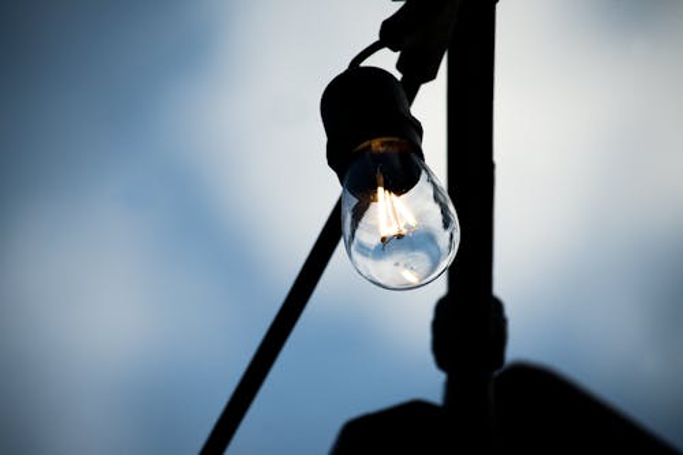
- open gripper how much for the lamp holder (centimeters)?
- 4.1 cm
- For the glowing filament at [392, 215], is its width over 3 cm?
- nope
- closer to camera: the lamp holder or the silhouetted pole at [275, 336]?
- the lamp holder
